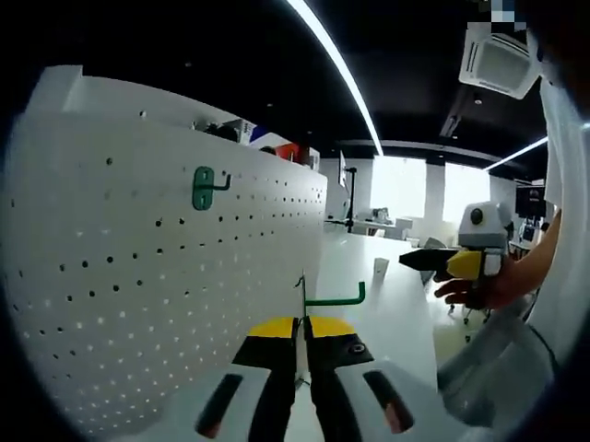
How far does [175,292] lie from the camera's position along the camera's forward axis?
0.526 ft

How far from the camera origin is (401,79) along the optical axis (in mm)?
2010

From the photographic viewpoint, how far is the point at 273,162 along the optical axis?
0.28 metres

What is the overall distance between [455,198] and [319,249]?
593.0cm

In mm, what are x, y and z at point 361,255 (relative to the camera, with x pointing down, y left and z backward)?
(189, -397, -1164)

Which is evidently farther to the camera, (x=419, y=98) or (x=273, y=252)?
(x=419, y=98)

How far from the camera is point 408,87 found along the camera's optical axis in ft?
7.00

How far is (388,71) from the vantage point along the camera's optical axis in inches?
74.95

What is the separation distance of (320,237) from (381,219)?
3629 mm

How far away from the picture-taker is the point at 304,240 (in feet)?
1.33

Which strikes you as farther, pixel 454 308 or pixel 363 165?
pixel 363 165

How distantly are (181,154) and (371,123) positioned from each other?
3663mm

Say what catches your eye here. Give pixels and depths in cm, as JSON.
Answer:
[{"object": "white pegboard mounting plate", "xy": [138, 304], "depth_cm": 12.2}, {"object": "white bench", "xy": [387, 276], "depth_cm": 81.5}]

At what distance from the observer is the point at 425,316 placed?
465 millimetres

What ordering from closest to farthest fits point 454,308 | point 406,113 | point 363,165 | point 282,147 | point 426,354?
point 426,354
point 454,308
point 406,113
point 282,147
point 363,165

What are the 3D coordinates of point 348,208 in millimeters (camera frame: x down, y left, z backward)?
(-204, -620, -2328)

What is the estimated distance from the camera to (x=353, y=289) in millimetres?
682

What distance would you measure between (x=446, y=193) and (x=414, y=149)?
1586mm
